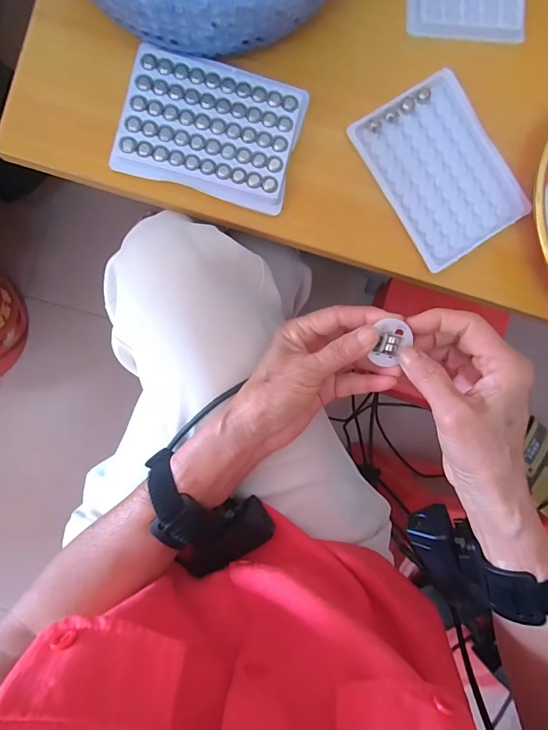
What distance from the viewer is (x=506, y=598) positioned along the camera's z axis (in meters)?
0.24

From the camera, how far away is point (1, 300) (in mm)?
695

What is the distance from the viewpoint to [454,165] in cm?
31.0

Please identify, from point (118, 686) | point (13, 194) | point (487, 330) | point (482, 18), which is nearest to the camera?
point (118, 686)

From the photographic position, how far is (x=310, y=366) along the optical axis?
264 mm

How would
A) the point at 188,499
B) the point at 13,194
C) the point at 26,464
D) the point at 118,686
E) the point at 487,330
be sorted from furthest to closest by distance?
the point at 26,464 → the point at 13,194 → the point at 188,499 → the point at 487,330 → the point at 118,686

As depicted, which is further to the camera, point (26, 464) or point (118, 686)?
point (26, 464)

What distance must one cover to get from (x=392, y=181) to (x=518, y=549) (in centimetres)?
26.7

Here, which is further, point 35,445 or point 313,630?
point 35,445

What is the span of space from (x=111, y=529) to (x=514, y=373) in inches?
10.80

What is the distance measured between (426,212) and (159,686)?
0.34 metres

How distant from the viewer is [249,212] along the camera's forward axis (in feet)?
0.98

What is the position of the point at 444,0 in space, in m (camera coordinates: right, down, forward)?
(0.130, -0.278, 0.303)

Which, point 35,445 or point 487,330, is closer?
point 487,330

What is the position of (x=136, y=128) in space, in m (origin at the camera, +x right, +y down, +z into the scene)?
(-0.098, -0.169, 0.284)

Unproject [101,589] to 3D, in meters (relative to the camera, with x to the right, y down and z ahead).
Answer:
(-0.111, 0.144, 0.256)

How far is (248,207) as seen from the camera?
295 millimetres

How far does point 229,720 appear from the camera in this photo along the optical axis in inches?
7.36

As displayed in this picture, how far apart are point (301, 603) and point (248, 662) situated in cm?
4.5

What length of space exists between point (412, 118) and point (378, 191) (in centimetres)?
6.4

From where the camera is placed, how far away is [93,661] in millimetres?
180

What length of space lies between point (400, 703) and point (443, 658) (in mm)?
118

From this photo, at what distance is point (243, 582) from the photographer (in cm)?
28.4
